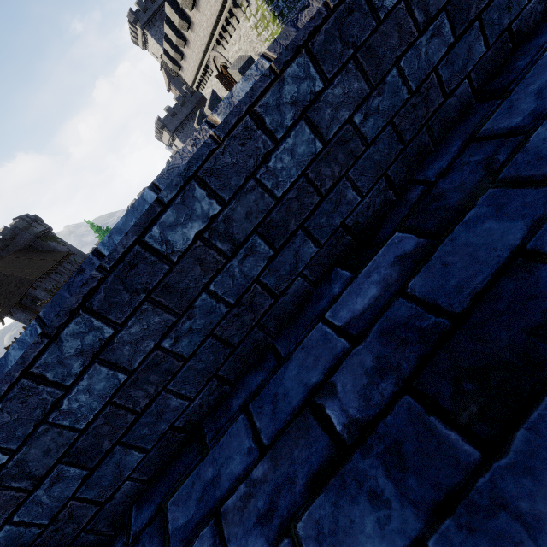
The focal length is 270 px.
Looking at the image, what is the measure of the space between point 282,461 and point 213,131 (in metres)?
1.43

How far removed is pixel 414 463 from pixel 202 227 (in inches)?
46.6

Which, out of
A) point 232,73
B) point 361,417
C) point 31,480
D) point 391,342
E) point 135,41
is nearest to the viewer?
point 361,417

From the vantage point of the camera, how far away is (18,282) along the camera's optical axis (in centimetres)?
3547

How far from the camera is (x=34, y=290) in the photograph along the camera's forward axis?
118 feet

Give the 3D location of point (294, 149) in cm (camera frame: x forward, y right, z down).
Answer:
(133, 10, -60)

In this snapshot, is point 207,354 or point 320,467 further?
point 207,354

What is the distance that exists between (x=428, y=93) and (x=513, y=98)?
0.41 meters

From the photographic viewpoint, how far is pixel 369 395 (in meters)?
1.05

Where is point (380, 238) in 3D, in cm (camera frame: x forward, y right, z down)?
(154, 61, -20)

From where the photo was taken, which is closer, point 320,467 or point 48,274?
point 320,467

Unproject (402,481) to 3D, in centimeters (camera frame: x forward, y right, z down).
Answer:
(82, 39, 63)

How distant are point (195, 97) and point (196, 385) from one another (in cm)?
6860

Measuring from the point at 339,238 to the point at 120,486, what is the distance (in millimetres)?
1868

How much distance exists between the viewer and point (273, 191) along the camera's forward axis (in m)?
1.35

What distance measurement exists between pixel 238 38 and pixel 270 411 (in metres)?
24.0

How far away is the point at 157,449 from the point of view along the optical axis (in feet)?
5.09

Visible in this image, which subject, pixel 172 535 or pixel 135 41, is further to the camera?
pixel 135 41

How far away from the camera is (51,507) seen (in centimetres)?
141

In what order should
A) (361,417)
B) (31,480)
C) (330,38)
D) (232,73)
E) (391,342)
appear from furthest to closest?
(232,73), (31,480), (330,38), (391,342), (361,417)

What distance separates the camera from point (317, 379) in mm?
1253

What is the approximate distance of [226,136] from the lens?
1.20 meters

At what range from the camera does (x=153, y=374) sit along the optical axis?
4.61 feet
